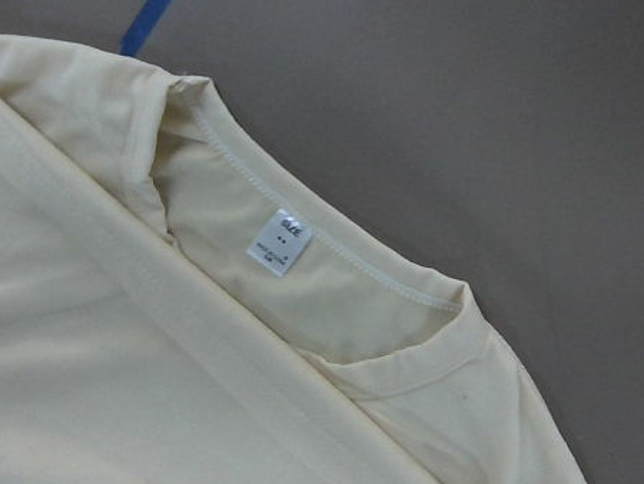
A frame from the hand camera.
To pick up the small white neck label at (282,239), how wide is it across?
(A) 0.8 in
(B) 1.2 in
A
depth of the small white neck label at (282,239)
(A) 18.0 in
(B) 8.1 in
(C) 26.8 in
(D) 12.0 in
D
